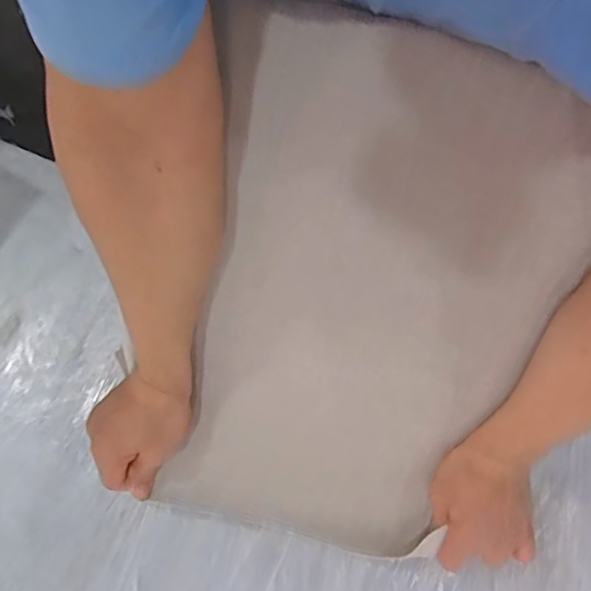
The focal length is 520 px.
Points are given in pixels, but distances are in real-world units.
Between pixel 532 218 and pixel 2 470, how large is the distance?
561 millimetres

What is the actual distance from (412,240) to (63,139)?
24.3 centimetres

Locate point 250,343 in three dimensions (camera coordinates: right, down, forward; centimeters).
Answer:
(-4.0, 4.4, 47.9)

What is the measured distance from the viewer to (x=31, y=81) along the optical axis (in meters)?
1.674

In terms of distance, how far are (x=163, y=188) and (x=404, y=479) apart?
34.5 cm

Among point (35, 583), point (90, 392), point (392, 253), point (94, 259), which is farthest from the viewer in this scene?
point (94, 259)

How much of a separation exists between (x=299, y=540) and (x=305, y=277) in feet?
0.920

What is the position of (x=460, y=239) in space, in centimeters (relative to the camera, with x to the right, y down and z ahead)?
(12.2, -4.1, 38.2)

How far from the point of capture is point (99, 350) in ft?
1.992

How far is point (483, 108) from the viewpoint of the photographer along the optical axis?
33.5 centimetres

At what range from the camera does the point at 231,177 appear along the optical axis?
39.6cm

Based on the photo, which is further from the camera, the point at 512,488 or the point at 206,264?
the point at 512,488

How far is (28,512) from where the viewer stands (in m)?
0.538

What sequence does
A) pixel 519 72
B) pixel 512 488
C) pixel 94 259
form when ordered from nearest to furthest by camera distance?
pixel 519 72 → pixel 512 488 → pixel 94 259

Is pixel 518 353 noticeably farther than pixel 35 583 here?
No

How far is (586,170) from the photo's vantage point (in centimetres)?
33.8

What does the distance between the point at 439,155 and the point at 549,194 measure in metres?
0.080

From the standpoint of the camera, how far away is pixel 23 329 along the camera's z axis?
2.003 ft

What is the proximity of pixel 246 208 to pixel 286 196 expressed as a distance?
0.034 metres

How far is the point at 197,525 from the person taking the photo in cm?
53.6

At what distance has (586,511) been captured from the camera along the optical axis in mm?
531

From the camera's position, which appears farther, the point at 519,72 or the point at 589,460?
the point at 589,460

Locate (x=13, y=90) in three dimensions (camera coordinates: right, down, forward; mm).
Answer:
(-839, -614, 1621)
